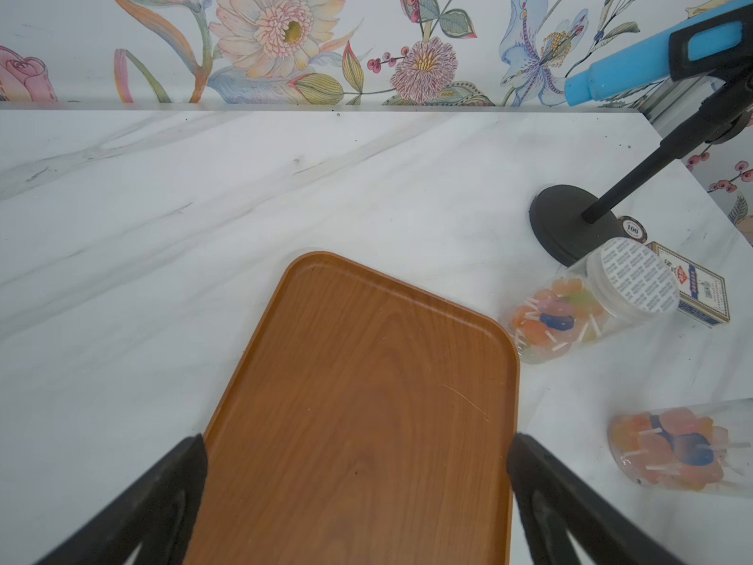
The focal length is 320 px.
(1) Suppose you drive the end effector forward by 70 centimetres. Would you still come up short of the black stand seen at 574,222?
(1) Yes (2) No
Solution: (2) No
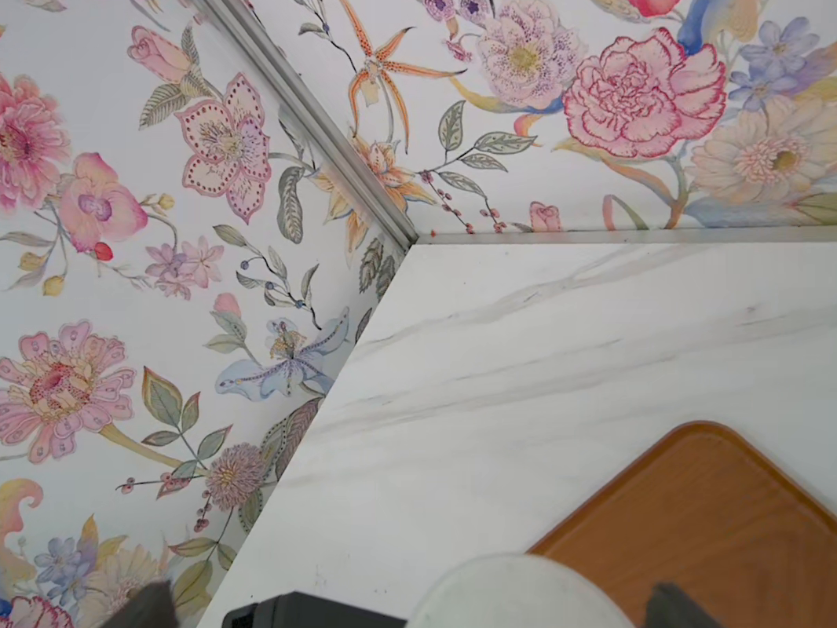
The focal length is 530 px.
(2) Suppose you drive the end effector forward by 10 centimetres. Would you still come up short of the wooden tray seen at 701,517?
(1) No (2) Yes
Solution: (2) Yes
